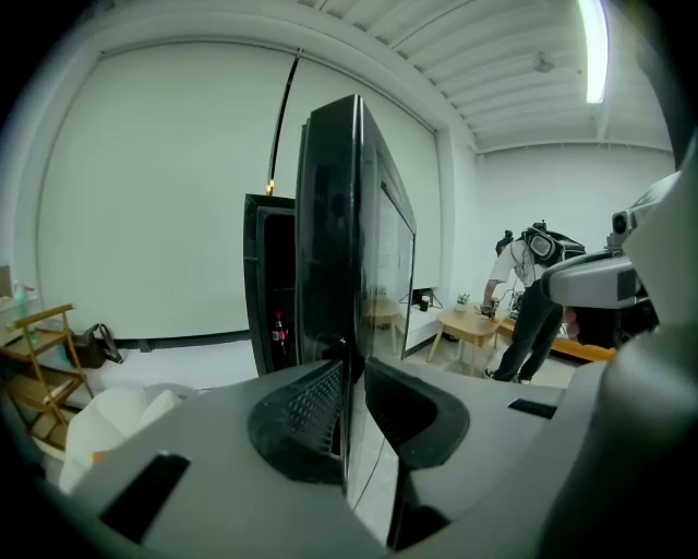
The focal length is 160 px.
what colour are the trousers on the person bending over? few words Dark, close to black
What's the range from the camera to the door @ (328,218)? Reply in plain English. From where the picture was taken, the door @ (328,218) is about 10 centimeters away.
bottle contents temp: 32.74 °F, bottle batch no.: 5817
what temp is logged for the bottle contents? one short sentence The bottle contents are logged at 32.74 °F.
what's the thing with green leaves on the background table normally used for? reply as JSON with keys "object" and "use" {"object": "potted plant", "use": "decorating a room"}
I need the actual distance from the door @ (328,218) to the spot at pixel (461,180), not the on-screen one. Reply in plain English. Going straight from the door @ (328,218) to the spot at pixel (461,180) covers 232 centimeters.
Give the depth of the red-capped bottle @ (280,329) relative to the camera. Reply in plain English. In this image, the depth of the red-capped bottle @ (280,329) is roughly 50 centimeters.
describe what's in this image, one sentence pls A fisheye view of a gripper at the edge of an open black door on a small cabinet or fridge, in a white room with wooden furniture and a person bending over in the background.
